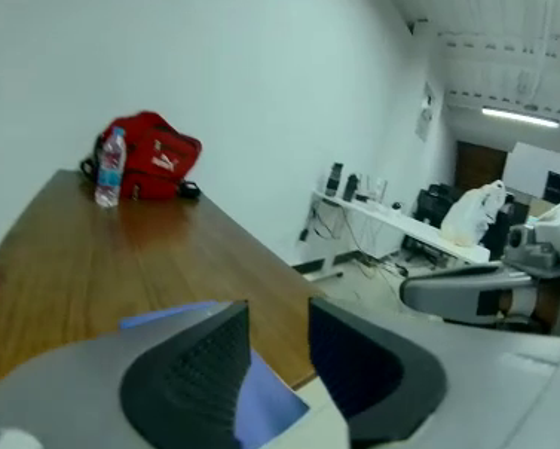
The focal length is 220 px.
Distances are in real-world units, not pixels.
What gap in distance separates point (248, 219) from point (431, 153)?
2.765 metres

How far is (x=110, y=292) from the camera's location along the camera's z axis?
0.288m

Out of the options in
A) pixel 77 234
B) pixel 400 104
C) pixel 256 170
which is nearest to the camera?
pixel 77 234

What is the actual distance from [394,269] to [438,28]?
293.9cm

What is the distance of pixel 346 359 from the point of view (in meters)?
0.075

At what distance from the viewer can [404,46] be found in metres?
1.742

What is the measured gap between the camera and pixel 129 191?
623 mm

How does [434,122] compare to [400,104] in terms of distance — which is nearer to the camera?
[400,104]

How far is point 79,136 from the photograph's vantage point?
2.094 ft

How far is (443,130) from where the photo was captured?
11.384 feet

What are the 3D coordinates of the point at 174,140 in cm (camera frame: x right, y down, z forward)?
(-39.6, -30.8, 74.8)

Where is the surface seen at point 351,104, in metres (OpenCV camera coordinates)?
(0.562, -0.911, 1.540)

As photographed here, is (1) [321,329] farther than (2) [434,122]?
No

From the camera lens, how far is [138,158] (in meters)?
0.643

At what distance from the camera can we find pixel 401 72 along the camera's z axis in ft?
6.064

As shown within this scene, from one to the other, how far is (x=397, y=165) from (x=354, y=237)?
878 millimetres

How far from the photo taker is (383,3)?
1342mm

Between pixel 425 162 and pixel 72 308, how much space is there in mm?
3339

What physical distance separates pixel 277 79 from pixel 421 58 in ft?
6.353

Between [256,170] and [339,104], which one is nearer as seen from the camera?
[256,170]

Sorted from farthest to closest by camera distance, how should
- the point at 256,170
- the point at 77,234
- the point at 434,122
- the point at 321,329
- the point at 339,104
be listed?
1. the point at 434,122
2. the point at 339,104
3. the point at 256,170
4. the point at 77,234
5. the point at 321,329

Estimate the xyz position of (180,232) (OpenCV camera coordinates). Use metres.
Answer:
(-0.252, 0.025, 0.541)

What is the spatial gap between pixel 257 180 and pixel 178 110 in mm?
585
